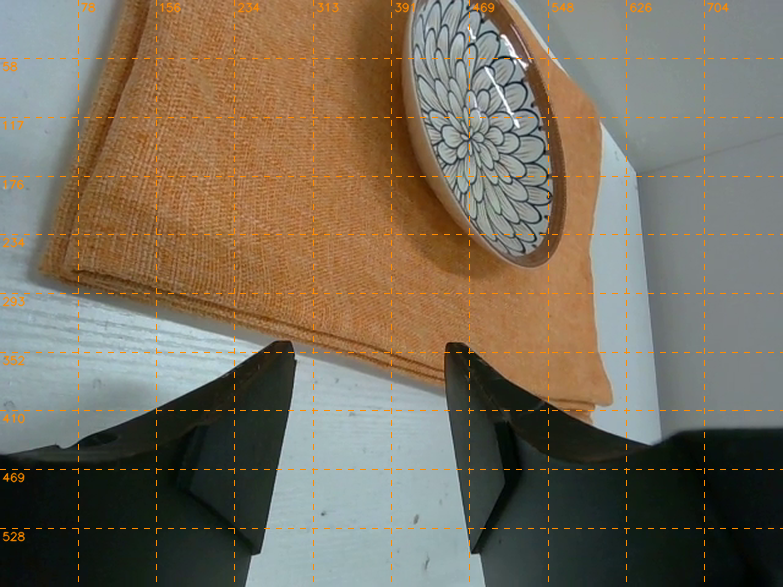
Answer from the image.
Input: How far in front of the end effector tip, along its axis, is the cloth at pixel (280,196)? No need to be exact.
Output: 0.09m
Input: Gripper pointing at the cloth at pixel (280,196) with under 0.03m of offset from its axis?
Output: No
